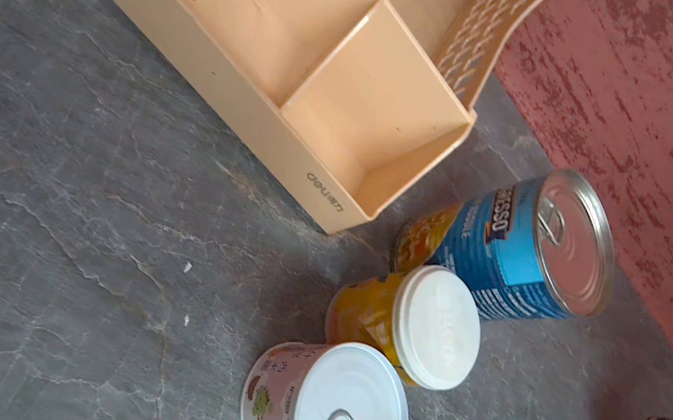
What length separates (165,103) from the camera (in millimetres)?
256

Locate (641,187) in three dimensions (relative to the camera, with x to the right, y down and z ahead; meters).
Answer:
(0.332, -0.018, 0.540)

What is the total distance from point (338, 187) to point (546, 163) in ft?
1.116

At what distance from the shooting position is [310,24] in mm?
267

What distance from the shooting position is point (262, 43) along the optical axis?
0.889ft

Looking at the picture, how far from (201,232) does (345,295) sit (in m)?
0.102

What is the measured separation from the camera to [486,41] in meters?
0.347

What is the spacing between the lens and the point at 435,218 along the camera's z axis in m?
0.325

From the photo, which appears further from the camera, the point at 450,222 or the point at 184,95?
the point at 450,222

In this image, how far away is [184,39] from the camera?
24.1 cm

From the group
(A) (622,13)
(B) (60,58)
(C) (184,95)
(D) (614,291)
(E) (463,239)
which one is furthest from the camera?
(D) (614,291)

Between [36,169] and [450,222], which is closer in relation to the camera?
[36,169]

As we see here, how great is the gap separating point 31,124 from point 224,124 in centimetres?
11.0

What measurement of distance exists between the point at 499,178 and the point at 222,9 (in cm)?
31.0

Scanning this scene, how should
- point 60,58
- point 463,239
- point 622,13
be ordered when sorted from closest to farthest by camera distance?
point 60,58, point 463,239, point 622,13

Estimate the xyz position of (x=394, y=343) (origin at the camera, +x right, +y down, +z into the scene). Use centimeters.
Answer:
(3.1, 6.9, 23.5)

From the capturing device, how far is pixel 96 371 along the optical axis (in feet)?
0.638

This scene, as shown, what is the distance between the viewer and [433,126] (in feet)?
0.922

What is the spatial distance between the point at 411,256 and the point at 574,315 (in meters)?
0.105

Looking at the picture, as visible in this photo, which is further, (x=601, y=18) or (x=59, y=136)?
(x=601, y=18)

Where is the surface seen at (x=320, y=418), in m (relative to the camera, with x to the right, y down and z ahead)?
(-0.008, 0.097, 0.202)

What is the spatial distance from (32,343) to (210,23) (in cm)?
18.9

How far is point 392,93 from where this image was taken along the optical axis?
27.9 cm
